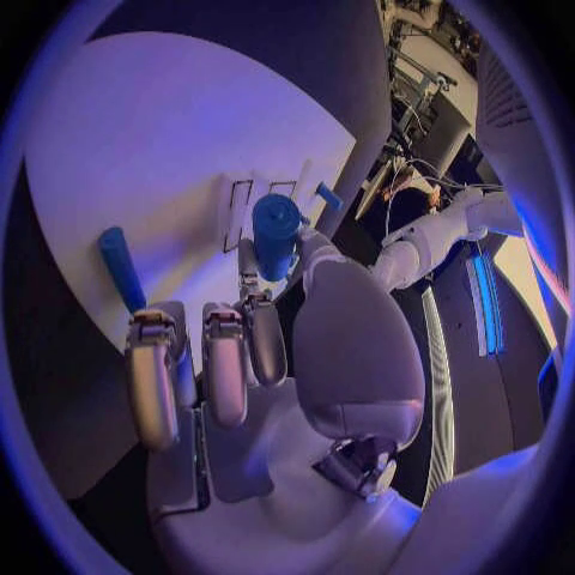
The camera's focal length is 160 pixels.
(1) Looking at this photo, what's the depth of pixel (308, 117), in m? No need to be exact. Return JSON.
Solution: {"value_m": 0.13}
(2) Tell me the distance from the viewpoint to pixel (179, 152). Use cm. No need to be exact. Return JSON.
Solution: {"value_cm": 7}
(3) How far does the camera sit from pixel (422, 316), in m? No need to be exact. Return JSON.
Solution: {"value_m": 2.10}
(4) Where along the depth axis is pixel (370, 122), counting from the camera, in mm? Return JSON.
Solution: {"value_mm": 246}
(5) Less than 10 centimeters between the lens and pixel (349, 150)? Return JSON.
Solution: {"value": false}
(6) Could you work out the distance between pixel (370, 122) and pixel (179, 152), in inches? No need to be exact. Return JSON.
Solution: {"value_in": 15}
